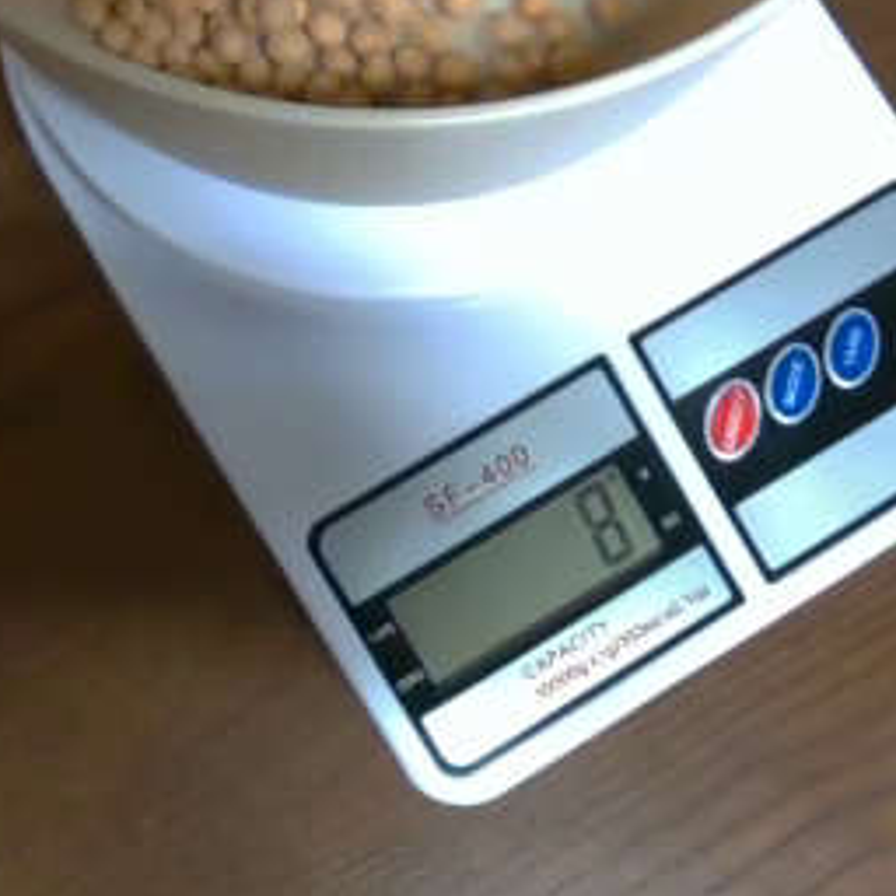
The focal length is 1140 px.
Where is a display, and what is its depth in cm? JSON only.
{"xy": [582, 540], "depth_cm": 21.6}
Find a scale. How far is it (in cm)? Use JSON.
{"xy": [589, 400], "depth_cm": 21.7}
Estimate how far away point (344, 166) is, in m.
0.16
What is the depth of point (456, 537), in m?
0.21
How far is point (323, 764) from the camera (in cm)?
22.8
